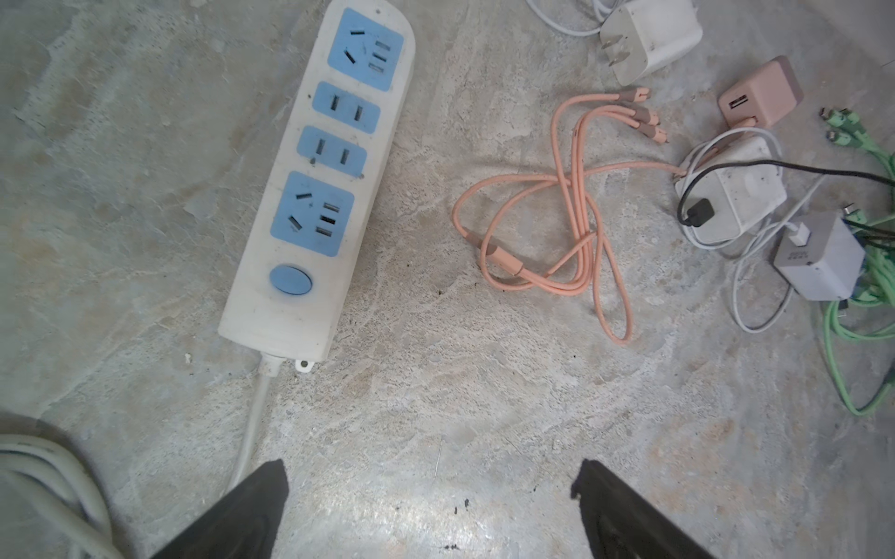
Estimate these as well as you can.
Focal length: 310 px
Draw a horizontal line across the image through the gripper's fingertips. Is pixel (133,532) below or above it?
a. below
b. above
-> a
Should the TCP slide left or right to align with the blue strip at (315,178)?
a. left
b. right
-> a
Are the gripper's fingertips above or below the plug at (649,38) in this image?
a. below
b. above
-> a
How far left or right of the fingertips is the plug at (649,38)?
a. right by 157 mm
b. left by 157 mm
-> a
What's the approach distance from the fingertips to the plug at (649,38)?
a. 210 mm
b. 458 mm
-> a
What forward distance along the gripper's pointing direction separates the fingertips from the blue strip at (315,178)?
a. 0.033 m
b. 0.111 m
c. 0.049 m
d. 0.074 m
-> b
